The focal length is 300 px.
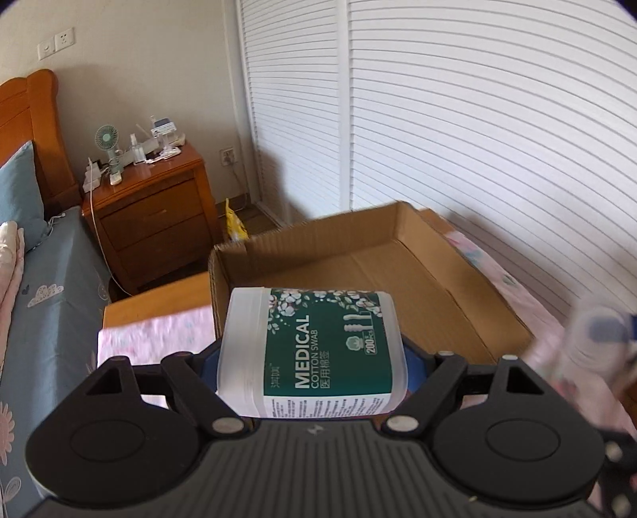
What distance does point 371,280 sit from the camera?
0.35 metres

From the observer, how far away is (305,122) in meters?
0.90

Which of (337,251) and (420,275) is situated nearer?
(420,275)

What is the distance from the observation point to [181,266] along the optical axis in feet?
3.67

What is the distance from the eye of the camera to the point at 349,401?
11.0 cm

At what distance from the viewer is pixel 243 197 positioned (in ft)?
5.03

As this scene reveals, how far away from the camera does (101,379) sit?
71 millimetres

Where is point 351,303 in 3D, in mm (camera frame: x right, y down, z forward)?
(17, 17, 139)

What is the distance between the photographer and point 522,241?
1.422 ft

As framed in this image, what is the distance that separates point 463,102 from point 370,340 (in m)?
0.49

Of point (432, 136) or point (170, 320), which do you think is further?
point (432, 136)

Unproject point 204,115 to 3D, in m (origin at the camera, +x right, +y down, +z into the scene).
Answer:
(-0.508, -0.696, 1.166)

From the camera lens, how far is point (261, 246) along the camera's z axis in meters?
0.34

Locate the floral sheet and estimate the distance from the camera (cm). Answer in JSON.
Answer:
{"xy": [159, 331], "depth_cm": 32.5}

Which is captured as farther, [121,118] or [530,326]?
[121,118]

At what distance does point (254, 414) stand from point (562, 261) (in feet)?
1.70

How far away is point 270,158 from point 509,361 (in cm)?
132.9

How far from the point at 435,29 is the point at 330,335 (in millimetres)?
554
